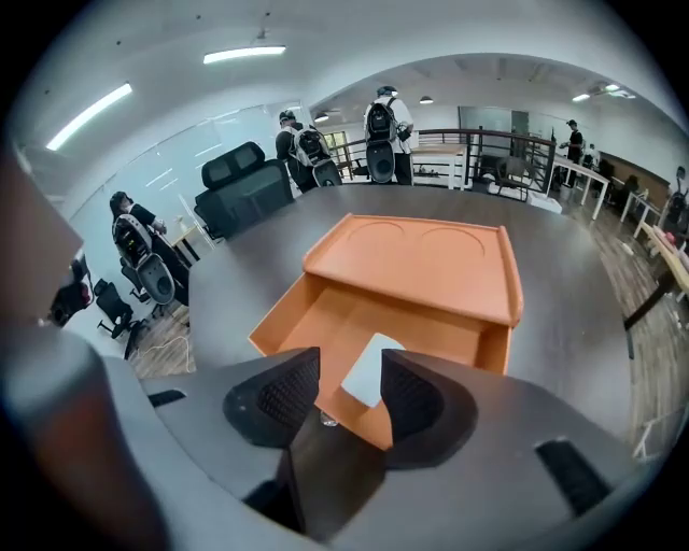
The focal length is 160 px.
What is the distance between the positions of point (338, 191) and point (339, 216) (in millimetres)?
323

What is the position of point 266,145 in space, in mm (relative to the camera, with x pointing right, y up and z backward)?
(-1764, 2754, -2773)

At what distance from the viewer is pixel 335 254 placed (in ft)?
0.731

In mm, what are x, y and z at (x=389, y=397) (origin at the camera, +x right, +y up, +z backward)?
(26, -78, -85)

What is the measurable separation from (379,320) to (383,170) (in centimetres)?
178.6

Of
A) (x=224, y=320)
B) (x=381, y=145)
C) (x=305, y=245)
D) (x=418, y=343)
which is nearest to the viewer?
(x=418, y=343)

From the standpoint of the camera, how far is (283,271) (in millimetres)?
349

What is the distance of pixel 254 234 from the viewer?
0.595 m

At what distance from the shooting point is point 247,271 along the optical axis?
39.5cm

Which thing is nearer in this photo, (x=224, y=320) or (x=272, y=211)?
(x=224, y=320)

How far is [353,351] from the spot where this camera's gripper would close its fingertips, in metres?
0.089

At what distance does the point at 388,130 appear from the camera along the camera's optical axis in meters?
1.274

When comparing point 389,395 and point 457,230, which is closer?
point 389,395

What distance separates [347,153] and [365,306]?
15.316ft

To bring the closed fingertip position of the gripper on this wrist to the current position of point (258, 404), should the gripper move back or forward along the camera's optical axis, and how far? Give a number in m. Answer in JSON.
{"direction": "back", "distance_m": 0.053}

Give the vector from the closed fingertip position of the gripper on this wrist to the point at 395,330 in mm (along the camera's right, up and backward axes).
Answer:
(65, -18, -81)

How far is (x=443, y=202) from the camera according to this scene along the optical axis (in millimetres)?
401

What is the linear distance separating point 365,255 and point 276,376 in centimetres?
16.9

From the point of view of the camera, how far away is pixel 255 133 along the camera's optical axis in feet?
8.234

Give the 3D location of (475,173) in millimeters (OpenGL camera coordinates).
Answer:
(1979, 1543, -1911)

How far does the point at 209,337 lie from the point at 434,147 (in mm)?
2617

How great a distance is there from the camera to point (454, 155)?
54.67 inches

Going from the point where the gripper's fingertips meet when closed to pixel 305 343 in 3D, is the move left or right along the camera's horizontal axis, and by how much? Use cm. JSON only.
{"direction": "left", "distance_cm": 5.1}

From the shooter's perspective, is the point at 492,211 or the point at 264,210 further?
the point at 264,210

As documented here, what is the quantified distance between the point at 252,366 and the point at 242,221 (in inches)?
37.53

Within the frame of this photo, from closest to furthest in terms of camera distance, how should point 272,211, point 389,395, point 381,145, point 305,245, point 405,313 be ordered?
point 389,395, point 405,313, point 305,245, point 272,211, point 381,145

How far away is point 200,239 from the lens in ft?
7.850
